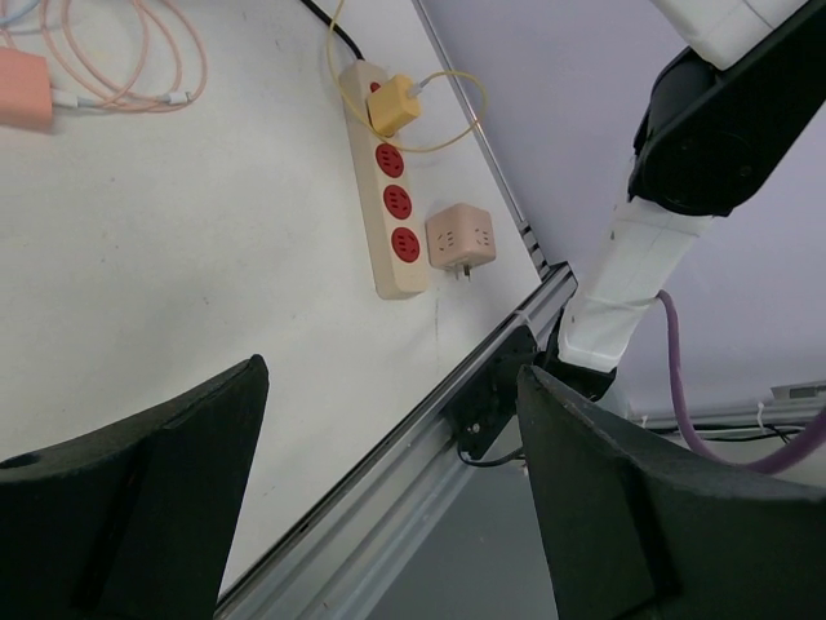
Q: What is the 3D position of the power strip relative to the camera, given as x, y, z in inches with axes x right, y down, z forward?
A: [-0.7, -3.4, 19.5]
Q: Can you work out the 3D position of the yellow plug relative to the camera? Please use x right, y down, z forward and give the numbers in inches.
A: [-0.7, -7.9, 19.2]
